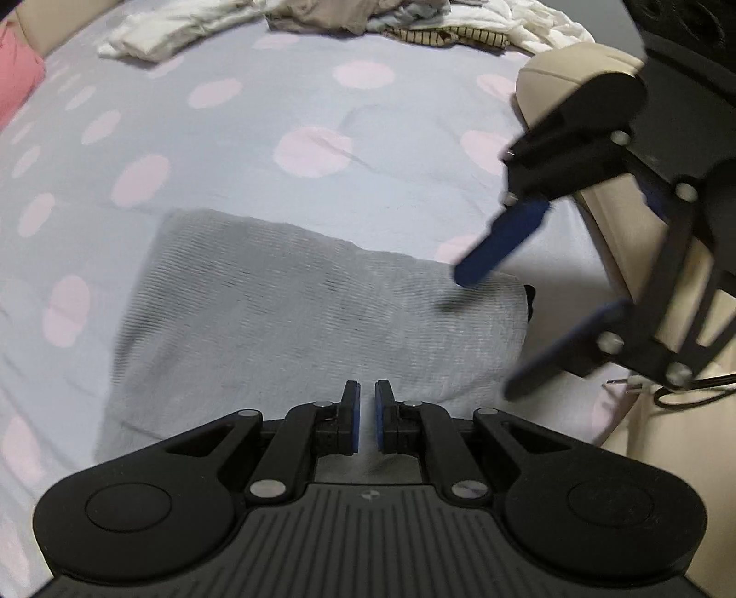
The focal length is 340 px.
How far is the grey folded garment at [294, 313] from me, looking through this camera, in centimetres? around 20.0 centimetres
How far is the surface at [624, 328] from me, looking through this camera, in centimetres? around 8.2 centimetres
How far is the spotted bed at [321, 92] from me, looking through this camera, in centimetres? around 31.1 centimetres
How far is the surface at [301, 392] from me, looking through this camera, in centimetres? around 18.7 centimetres
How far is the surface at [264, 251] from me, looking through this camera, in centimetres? around 20.3 centimetres
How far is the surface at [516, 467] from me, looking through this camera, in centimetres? around 6.6 centimetres
